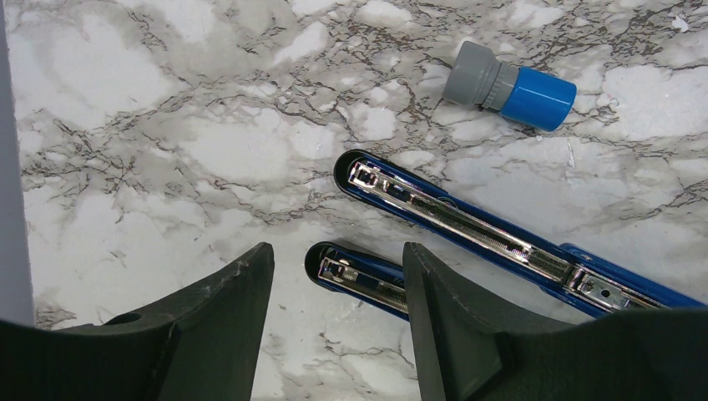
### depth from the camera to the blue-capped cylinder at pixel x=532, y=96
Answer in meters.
Roughly 0.187 m

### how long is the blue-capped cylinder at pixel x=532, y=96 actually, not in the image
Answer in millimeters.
Roughly 64 mm

